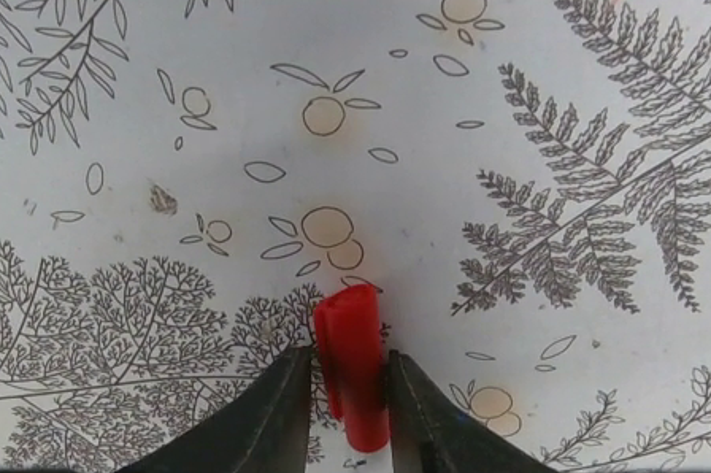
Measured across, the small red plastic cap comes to 1.4 cm.
